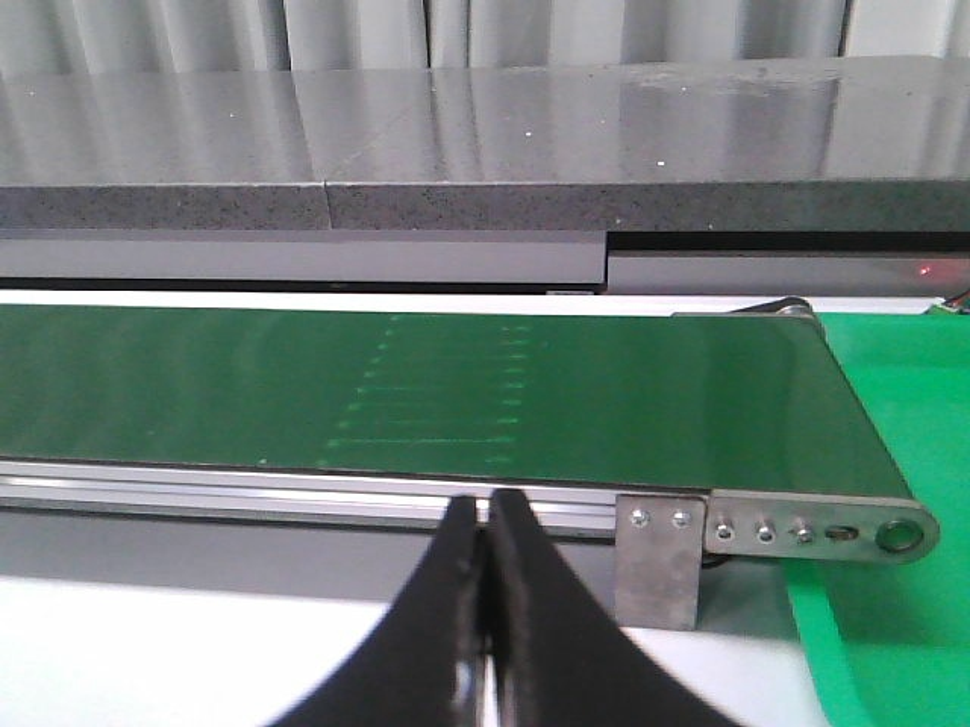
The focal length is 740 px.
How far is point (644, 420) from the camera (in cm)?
33.2
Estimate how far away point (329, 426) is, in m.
0.339
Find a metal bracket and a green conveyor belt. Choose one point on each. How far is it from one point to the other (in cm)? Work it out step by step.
Metal bracket: at (658, 526), depth: about 29.4 cm
Green conveyor belt: at (884, 629), depth: about 31.0 cm
Offset in the image plane: about 10.7 cm
Depth offset = 31.0 - 29.4 = 1.6 cm
Distance = sqrt(offset in the image plane^2 + depth offset^2) = sqrt(10.7^2 + 1.6^2) = 10.8 cm
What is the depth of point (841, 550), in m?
0.285
